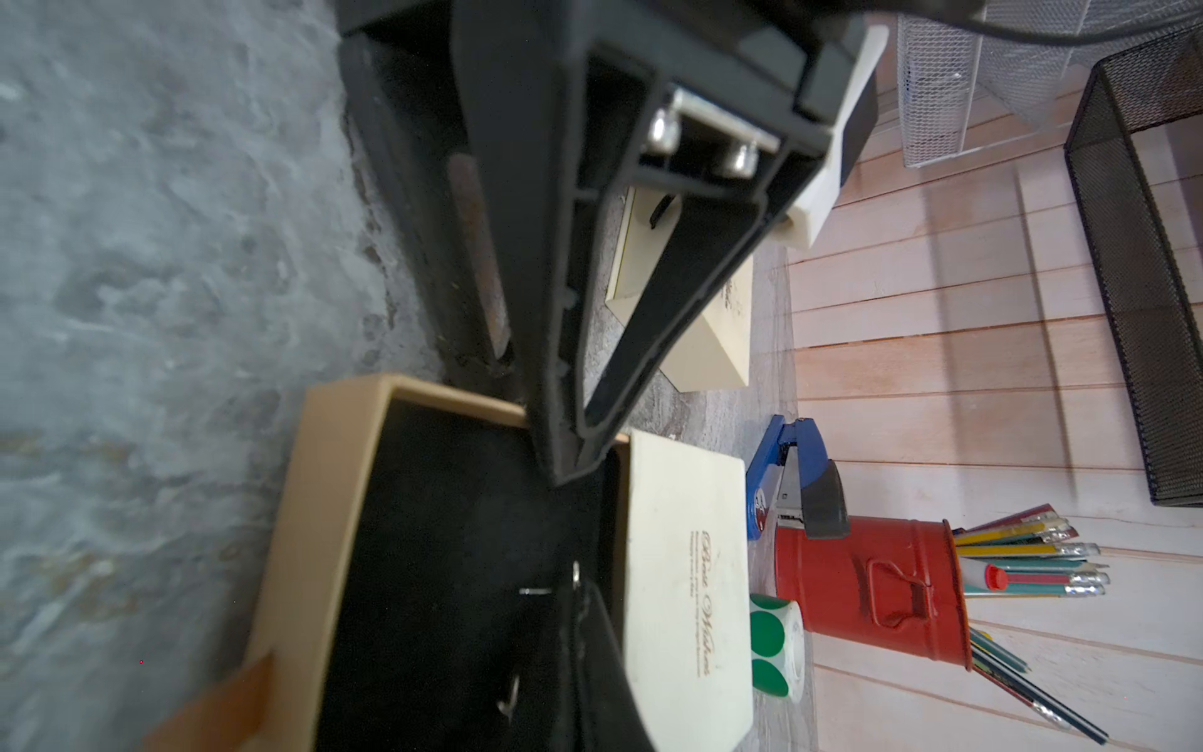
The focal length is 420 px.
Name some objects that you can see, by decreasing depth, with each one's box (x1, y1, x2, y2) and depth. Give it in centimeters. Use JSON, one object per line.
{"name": "red metal bucket", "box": [776, 516, 972, 670], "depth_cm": 29.8}
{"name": "pencil", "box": [992, 525, 1078, 545], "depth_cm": 29.0}
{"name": "blue stapler", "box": [746, 415, 850, 540], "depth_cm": 27.5}
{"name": "green sticker roll", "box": [749, 593, 805, 702], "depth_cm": 25.5}

